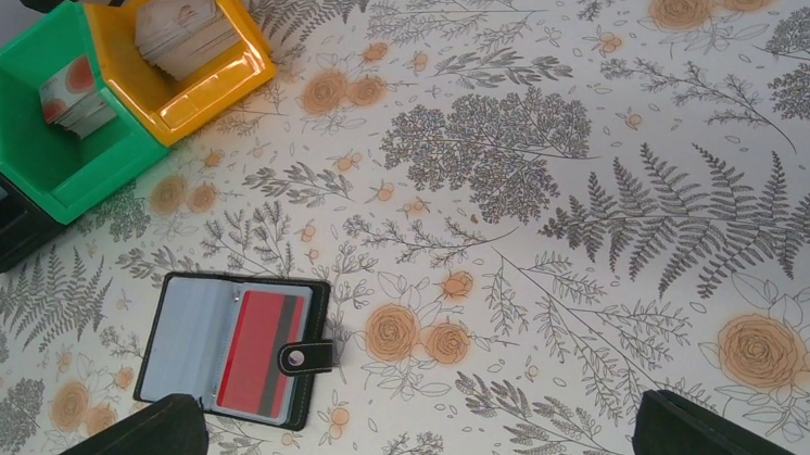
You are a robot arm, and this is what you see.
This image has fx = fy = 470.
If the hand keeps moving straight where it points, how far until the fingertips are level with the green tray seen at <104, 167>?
31.8 cm.
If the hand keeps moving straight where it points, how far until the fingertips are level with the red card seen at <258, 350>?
19.9 cm.
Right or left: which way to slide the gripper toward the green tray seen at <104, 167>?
Left.
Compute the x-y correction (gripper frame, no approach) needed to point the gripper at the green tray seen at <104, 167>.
28.2 cm to the left / 3.4 cm down.
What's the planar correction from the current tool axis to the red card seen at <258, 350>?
12.0 cm to the left / 13.6 cm down.
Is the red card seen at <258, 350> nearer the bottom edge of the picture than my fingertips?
No.
